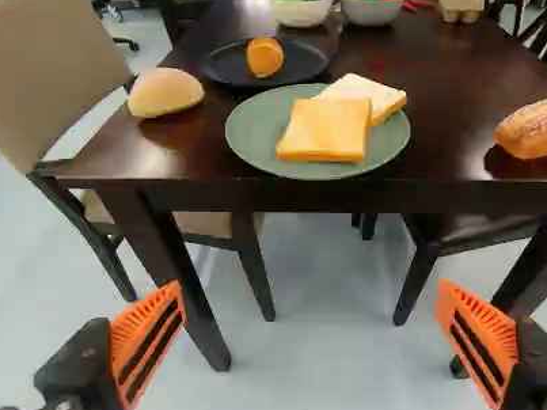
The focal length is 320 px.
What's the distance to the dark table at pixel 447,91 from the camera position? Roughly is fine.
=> 55 cm.
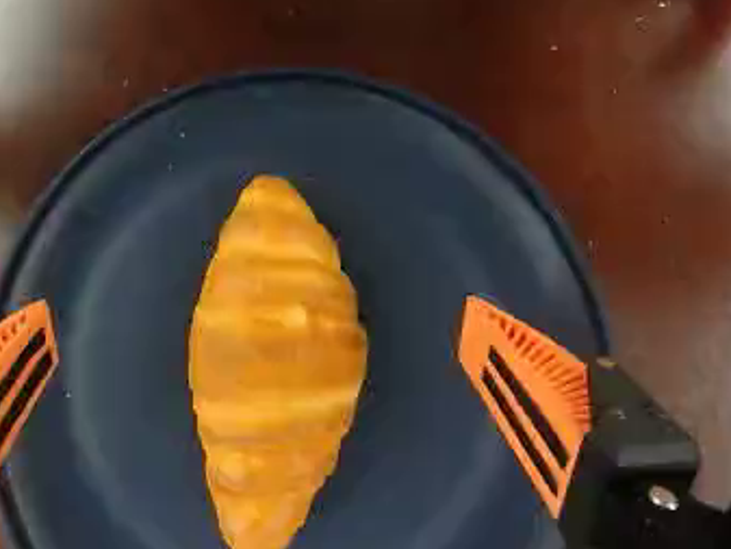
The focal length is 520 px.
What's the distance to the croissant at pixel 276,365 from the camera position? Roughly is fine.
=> 18 cm.
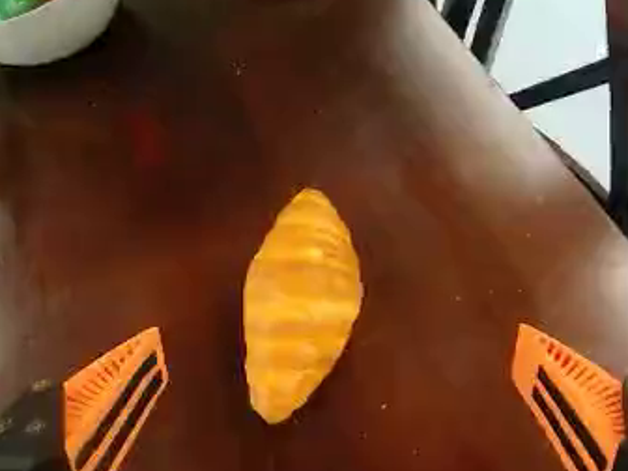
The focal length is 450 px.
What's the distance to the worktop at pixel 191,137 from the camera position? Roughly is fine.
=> 36 cm.
